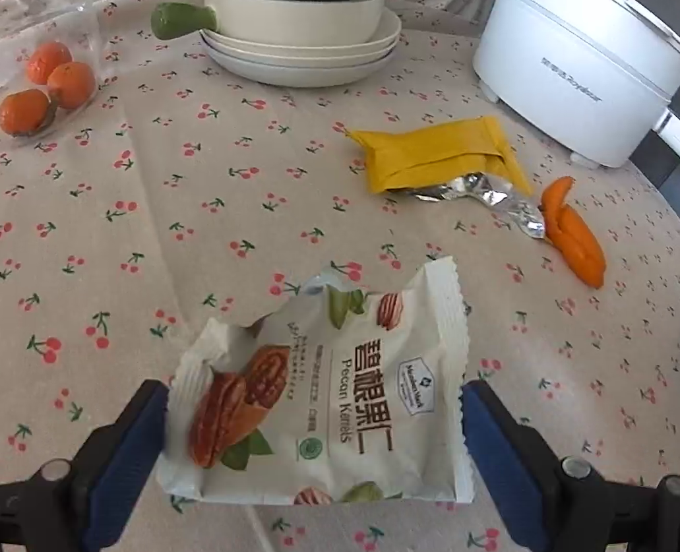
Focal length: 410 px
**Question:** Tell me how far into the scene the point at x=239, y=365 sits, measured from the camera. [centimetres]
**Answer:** Its depth is about 12.0 centimetres.

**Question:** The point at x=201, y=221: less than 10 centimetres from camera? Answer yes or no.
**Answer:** No

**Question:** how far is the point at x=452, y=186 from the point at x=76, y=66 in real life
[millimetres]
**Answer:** Estimated: 285 millimetres.

